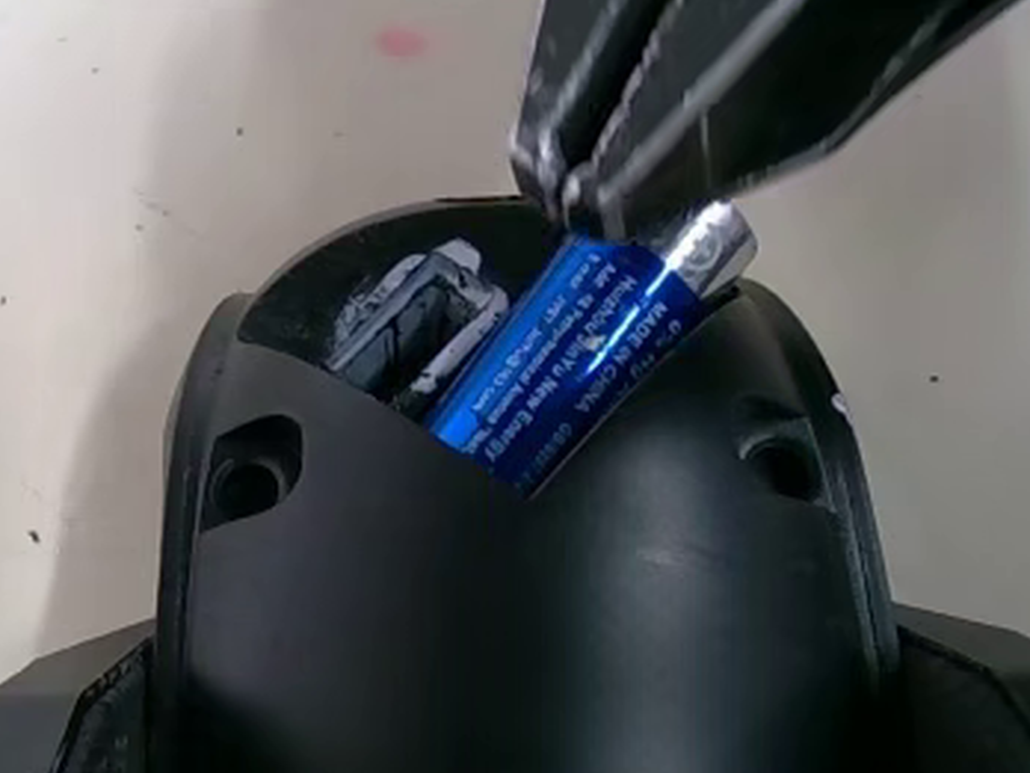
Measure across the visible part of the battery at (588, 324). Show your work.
True size ≈ 1.1 cm
Opposite edges: (542, 276), (641, 378)
Size in pixels = sqrt((641 - 542)^2 + (378 - 276)^2) = 142 px
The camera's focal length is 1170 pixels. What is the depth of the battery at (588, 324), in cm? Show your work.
Depth = focal length * true size / size in pixels = 1170 * 1.1 / 142 = 9.1 cm
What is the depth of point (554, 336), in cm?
8.8
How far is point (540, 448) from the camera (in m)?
0.088
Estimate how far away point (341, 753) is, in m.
0.081
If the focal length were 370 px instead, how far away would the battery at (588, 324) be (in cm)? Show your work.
Depth = focal length * true size / size in pixels = 370 * 1.1 / 142 = 2.9 cm
